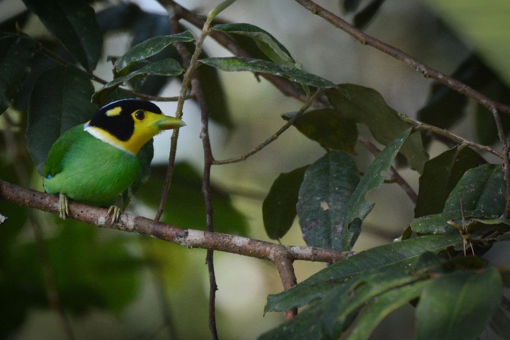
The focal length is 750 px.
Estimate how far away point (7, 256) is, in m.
0.65
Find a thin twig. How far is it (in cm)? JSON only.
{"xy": [180, 114], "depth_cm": 39.1}
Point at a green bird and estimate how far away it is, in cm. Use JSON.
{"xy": [103, 154], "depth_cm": 47.0}
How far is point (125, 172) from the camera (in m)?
0.47
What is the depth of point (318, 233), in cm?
43.5
